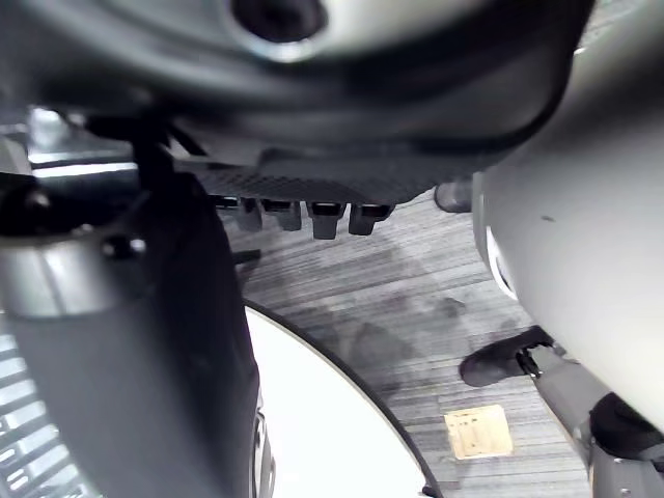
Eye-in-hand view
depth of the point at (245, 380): 7 centimetres
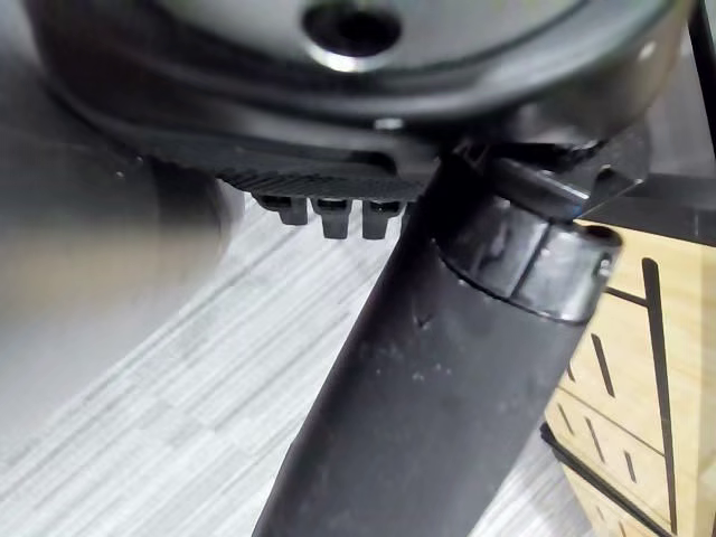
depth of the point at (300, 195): 9 centimetres
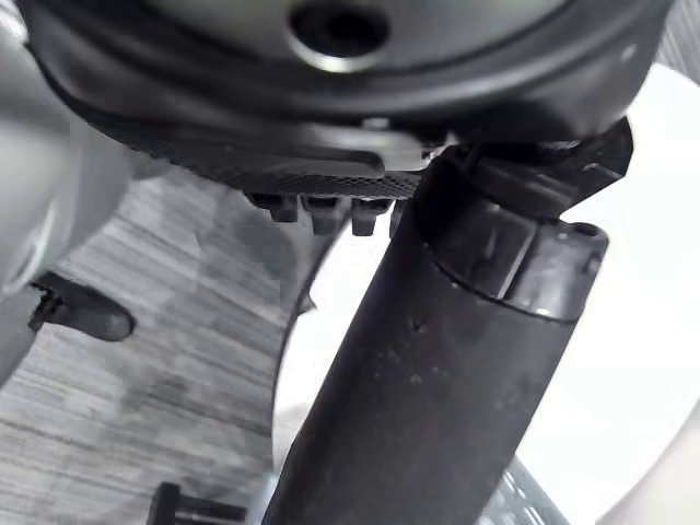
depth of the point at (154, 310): 59 centimetres
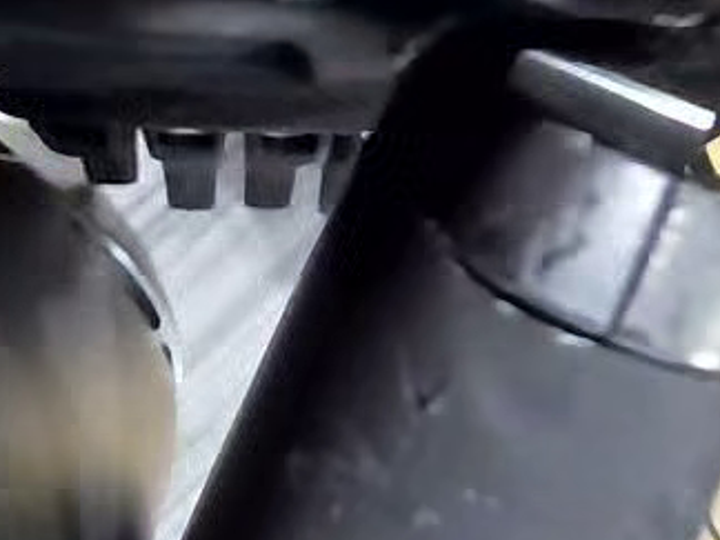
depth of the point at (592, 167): 5 centimetres
